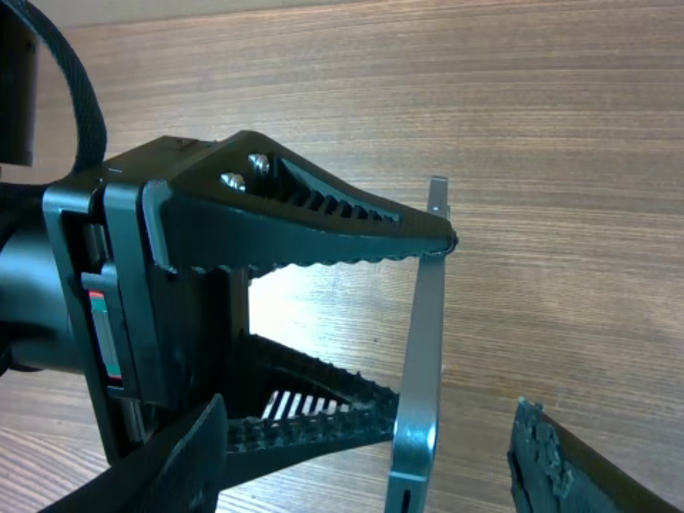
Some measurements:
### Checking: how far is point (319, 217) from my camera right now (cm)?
Approx. 12.8 cm

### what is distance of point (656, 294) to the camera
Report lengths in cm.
Approx. 33.2 cm

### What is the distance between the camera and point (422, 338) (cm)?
Approx. 10.1 cm

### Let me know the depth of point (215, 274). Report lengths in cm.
Approx. 16.8 cm

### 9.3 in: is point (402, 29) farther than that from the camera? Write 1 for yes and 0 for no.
1

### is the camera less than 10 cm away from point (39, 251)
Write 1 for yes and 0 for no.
0

